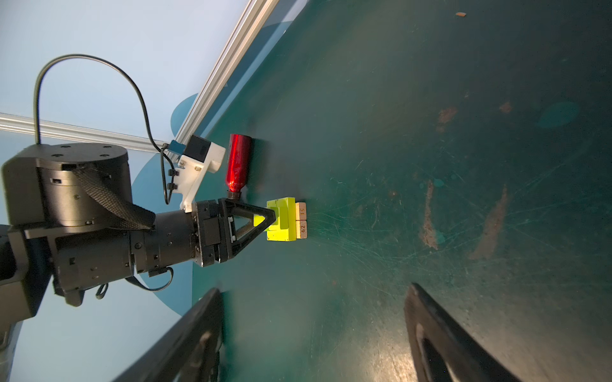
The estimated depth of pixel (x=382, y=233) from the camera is 0.234 m.
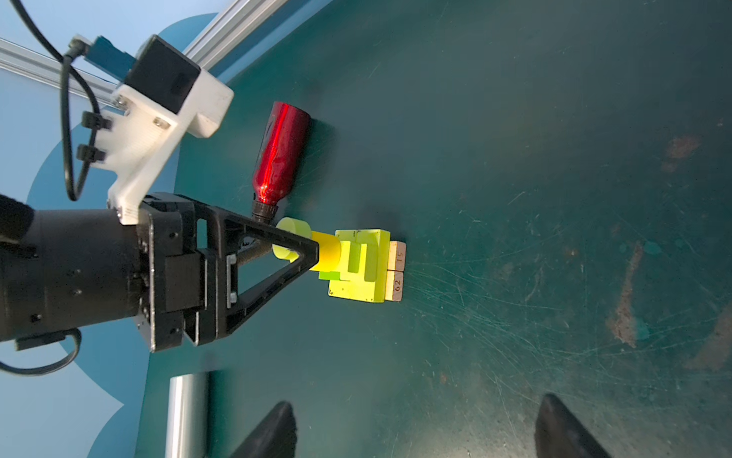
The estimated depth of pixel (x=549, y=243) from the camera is 0.224 m.
